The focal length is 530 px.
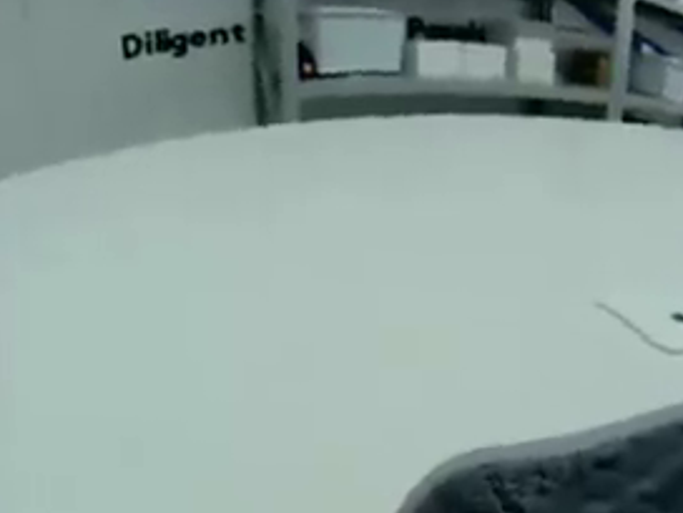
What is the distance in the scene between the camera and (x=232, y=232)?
34.7cm

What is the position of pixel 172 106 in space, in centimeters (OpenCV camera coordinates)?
(-73.5, -67.1, 218.7)

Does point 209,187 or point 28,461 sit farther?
point 209,187

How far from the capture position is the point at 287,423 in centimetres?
17.6

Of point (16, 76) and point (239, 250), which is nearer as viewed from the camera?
point (239, 250)

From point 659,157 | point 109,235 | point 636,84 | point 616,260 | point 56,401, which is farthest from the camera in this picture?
point 636,84

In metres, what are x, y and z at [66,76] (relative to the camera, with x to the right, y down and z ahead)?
(-1.160, -0.810, 1.966)

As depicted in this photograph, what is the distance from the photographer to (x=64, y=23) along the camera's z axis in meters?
1.877

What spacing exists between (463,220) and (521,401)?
0.650 ft

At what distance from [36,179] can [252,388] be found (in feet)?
1.767

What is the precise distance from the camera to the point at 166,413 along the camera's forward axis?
0.594ft

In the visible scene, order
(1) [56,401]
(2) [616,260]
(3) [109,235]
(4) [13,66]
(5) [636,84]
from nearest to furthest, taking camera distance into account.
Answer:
(1) [56,401] < (2) [616,260] < (3) [109,235] < (4) [13,66] < (5) [636,84]

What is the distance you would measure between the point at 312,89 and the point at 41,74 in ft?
3.839

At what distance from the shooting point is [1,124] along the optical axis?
6.322 ft

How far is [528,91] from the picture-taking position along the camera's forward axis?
2178 millimetres

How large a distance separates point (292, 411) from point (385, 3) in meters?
2.452

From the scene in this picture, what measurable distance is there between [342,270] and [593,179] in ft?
1.104

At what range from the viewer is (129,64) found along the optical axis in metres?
2.046

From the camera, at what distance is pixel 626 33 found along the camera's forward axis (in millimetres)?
2036

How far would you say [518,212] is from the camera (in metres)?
0.380

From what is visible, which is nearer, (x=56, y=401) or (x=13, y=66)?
(x=56, y=401)

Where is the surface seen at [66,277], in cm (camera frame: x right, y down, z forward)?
(-16.9, 0.6, 29.8)

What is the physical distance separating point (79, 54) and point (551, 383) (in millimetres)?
2320
